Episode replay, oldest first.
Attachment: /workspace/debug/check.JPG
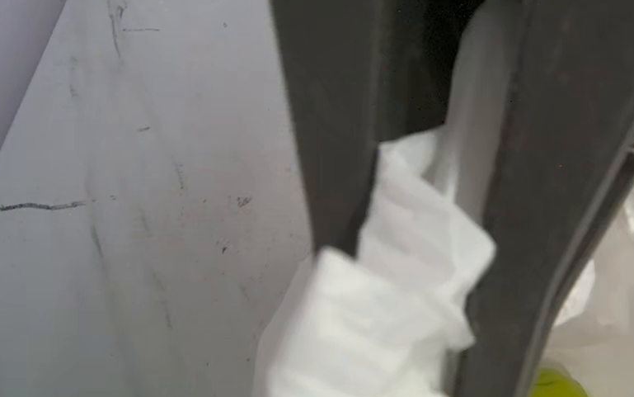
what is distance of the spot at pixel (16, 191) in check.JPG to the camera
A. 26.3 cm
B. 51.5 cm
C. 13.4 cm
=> B
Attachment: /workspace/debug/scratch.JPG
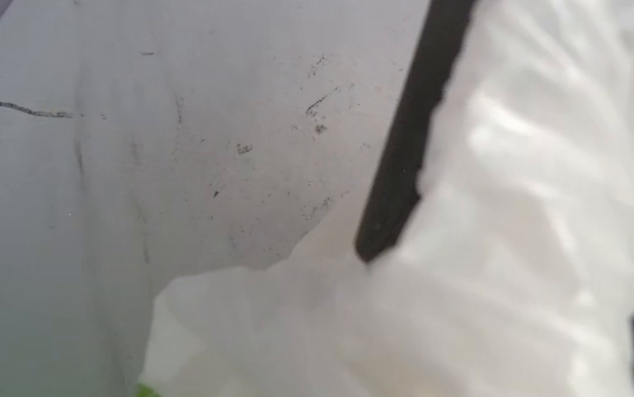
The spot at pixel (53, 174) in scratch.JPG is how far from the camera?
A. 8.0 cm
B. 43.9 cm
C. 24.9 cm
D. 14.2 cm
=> B
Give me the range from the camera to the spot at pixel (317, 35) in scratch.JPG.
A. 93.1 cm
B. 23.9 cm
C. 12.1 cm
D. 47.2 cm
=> D
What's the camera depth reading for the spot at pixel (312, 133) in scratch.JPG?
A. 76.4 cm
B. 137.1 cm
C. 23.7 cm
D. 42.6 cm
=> D
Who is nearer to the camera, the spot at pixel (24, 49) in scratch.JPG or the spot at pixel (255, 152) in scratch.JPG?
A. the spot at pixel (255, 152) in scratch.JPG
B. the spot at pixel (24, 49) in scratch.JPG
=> A
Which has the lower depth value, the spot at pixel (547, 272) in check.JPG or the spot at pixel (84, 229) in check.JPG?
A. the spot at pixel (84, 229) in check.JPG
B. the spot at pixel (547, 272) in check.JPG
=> B
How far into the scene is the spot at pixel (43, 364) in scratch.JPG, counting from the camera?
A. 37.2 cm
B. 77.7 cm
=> A
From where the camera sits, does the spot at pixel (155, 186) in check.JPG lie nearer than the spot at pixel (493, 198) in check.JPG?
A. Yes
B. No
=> B
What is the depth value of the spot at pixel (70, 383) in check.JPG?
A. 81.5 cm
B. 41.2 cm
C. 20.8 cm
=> B
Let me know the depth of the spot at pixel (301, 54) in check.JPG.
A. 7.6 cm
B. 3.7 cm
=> A
